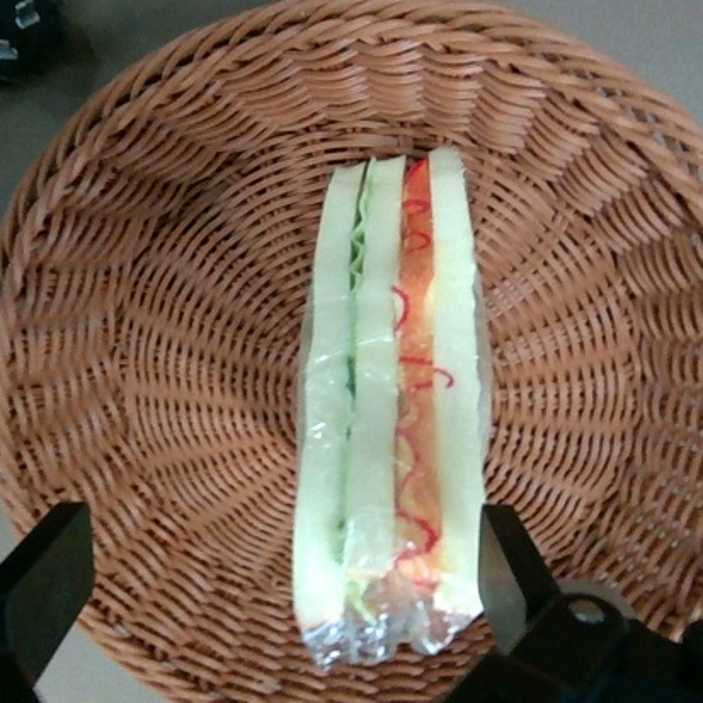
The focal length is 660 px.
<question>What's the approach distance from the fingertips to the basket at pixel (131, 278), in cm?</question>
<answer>About 11.9 cm, forward only.</answer>
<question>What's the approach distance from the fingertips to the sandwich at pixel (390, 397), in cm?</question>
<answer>About 2.7 cm, forward only.</answer>
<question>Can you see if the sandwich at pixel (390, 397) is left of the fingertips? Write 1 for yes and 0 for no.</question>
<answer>0</answer>
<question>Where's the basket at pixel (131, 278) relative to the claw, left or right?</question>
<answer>The basket at pixel (131, 278)? left.</answer>
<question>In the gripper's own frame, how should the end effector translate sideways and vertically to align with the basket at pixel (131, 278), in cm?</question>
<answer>It's 7.3 cm left and 4.4 cm up in the gripper's frame.</answer>
